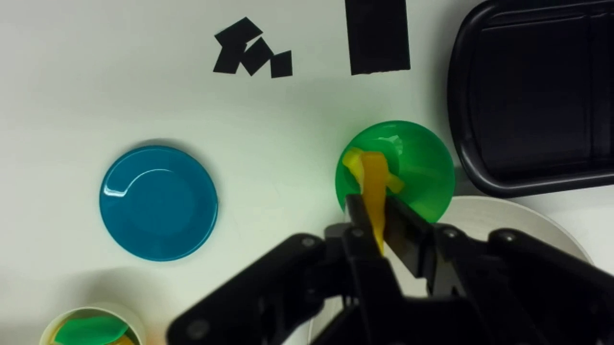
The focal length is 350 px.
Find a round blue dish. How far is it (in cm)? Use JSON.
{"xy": [158, 203], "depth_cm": 29.8}
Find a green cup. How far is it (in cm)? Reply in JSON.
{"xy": [422, 158], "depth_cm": 25.2}
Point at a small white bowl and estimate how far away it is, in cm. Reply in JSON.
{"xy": [136, 321], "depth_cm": 29.2}
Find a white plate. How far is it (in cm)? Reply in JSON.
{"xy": [513, 218], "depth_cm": 29.3}
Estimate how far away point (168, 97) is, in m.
0.294
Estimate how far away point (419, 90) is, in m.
0.296
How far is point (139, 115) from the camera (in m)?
0.295
